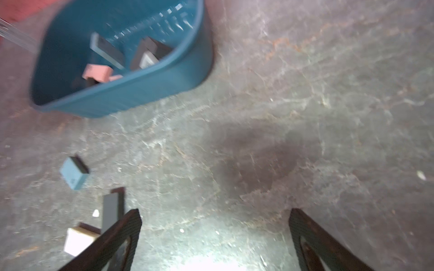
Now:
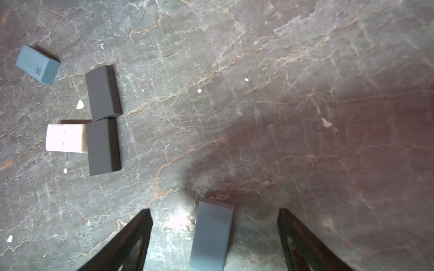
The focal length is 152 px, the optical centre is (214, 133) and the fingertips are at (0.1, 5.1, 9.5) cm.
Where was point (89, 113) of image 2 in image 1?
[100, 223]
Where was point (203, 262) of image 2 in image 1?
out of view
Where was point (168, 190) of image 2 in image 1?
out of view
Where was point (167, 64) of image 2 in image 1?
[161, 199]
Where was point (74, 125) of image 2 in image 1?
[87, 236]
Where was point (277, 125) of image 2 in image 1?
out of view
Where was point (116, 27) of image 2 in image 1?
[131, 158]
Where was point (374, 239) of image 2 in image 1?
out of view
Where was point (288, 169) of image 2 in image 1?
out of view
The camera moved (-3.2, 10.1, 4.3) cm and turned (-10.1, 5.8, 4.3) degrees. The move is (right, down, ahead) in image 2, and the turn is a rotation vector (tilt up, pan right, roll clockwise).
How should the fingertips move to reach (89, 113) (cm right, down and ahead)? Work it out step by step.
Same point in image 1: (100, 223)
Lens distortion: small, but non-square pixels can throw off triangulation
Depth ~ 15.0 cm
Right of the camera ~ -12.3 cm
Down from the camera ~ -1.8 cm
Offset = (right, down, depth) - fingertips = (-12.3, -1.8, 15.0) - (0.1, 5.1, 9.5) = (-12.4, -6.9, 5.5) cm
Would the fingertips close on that exact spot? no
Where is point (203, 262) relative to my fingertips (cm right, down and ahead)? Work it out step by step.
Same point in image 1: out of view, so can't triangulate
Depth ~ 10.7 cm
Right of the camera ~ -0.8 cm
Down from the camera ~ 8.5 cm
Offset = (right, down, depth) - fingertips = (-0.8, 8.5, 10.7) - (0.1, 5.1, 9.5) = (-0.9, 3.4, 1.2) cm
Would the fingertips close on that exact spot? no
